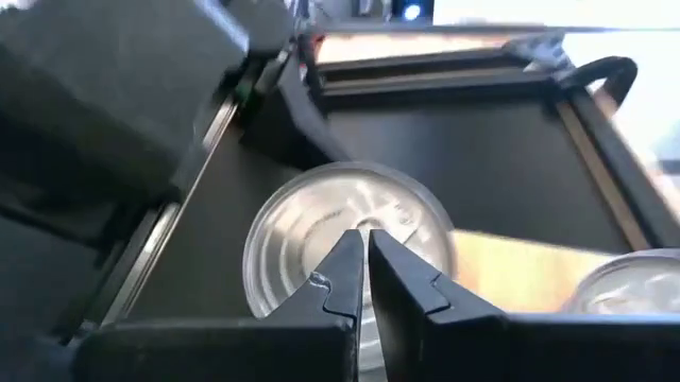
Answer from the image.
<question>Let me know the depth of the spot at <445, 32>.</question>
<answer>Somewhere near 0.525 metres.</answer>
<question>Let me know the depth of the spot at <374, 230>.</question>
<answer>Somewhere near 0.103 metres.</answer>
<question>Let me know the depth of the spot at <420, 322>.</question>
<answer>Somewhere near 0.060 metres.</answer>
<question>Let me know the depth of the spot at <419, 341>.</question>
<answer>Somewhere near 0.061 metres.</answer>
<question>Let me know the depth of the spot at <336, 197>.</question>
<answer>Somewhere near 0.148 metres.</answer>
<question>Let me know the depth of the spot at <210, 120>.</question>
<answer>Somewhere near 0.146 metres.</answer>
